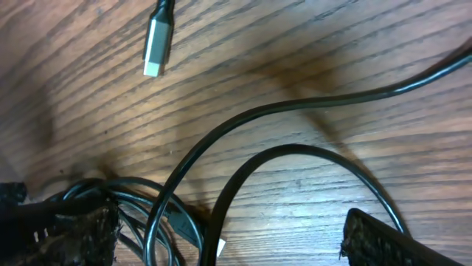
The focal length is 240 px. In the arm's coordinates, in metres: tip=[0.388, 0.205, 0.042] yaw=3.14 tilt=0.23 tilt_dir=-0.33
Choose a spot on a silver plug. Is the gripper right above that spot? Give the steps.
Silver plug: pixel (157, 44)
Spot straight below the gripper: (251, 166)
Error right in the image ≈ -0.051 m
Error up in the image ≈ 0.065 m
Image right, in the arm's axes = (cos(yaw), sin(yaw)) = (cos(3.14), sin(3.14)) = (-1.000, 0.002)
Image up, in the arm's axes = (-sin(yaw), cos(yaw)) = (-0.002, -1.000)
Move = error right × image right + error up × image up = -0.051 × (-1.000, 0.002) + 0.065 × (-0.002, -1.000) = (0.051, -0.065) m
Target = tip + move = (0.388, 0.205) + (0.051, -0.065) = (0.439, 0.140) m
Length of the move = √(0.051² + (-0.065)²) = 0.083 m
Lined up (within 0.02 m)? 0.083 ≥ 0.02, so no
